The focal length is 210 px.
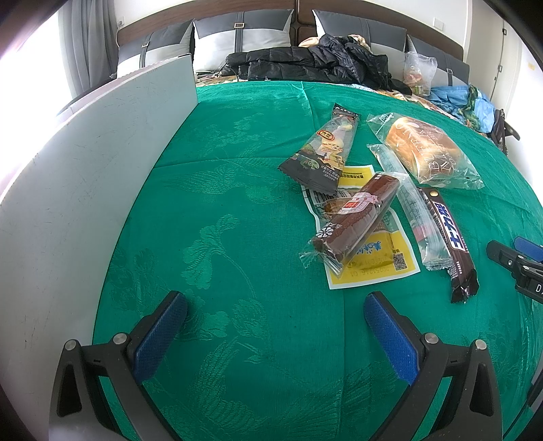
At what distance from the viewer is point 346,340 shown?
3.82 inches

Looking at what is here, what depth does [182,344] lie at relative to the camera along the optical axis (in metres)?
0.096

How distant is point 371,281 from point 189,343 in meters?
0.112

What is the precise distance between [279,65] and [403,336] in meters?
0.932

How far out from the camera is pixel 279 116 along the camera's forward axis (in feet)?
0.829

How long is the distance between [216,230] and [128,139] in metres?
0.120

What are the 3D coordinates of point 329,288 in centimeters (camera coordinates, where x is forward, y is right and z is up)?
(11.6, 3.2, -3.2)

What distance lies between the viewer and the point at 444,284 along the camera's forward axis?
0.111m

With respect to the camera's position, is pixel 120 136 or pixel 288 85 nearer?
pixel 120 136

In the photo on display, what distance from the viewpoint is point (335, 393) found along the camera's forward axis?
0.080 m

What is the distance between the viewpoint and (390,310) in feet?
0.277

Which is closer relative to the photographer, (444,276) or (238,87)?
(444,276)

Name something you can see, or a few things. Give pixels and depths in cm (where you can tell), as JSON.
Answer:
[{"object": "white board", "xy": [74, 176]}, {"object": "flat yellow-and-white packet", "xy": [373, 257], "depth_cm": 12.0}, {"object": "bagged golden bun", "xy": [424, 149], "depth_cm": 15.0}, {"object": "long clear sleeve", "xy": [413, 210]}, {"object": "dark brown chocolate bar", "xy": [447, 237], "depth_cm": 11.6}, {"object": "dark pictured snack pouch", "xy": [322, 149], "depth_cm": 16.2}]

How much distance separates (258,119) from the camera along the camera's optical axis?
0.246 meters

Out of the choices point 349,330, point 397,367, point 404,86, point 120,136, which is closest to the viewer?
point 397,367

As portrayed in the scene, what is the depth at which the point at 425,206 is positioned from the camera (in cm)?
13.4

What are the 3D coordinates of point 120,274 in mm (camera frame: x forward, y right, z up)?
(118, -111, -30)

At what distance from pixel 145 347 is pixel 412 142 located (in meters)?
0.254
